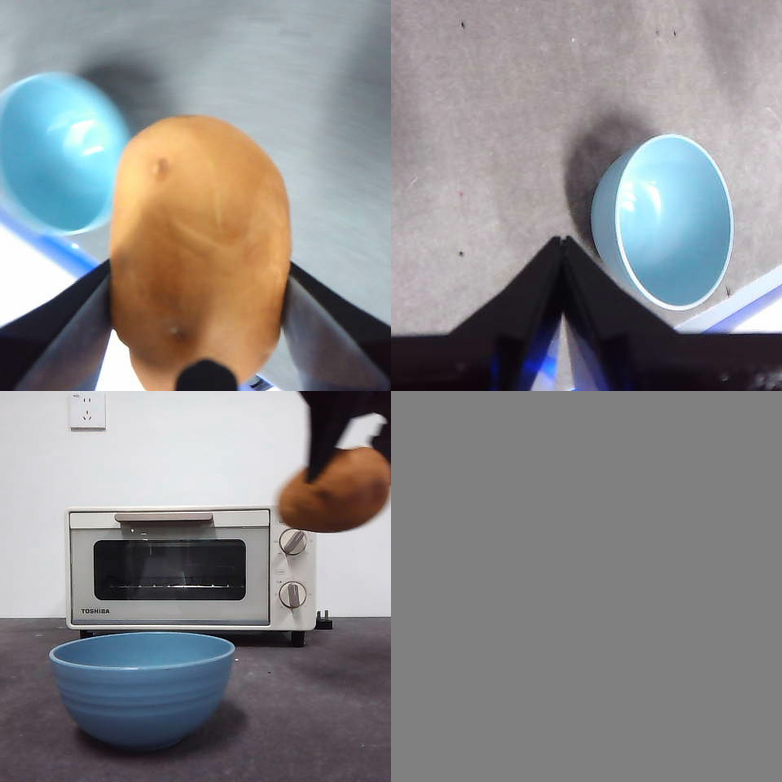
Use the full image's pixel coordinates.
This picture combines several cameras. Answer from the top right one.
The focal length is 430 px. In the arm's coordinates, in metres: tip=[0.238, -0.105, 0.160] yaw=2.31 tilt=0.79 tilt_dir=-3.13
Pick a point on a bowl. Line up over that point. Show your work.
Bowl: at (663, 221)
Where the gripper would land: (417, 262)
Offset right in the image ≈ 0.195 m
Offset up in the image ≈ 0.028 m
Image right, in the arm's axes = (cos(yaw), sin(yaw)) = (cos(2.31), sin(2.31)) = (-0.674, 0.739)
Image up, in the arm's axes = (-sin(yaw), cos(yaw)) = (-0.739, -0.674)
Move = offset right × image right + offset up × image up = 0.195 × (-0.674, 0.739) + 0.028 × (-0.739, -0.674) = (-0.152, 0.125) m
New position = tip + move = (0.238, -0.105) + (-0.152, 0.125) = (0.086, 0.020) m
Distance to move = √((-0.152)² + 0.125²) = 0.197 m
Lined up before the move (within 0.02 m)? 0.197 ≥ 0.02, so no
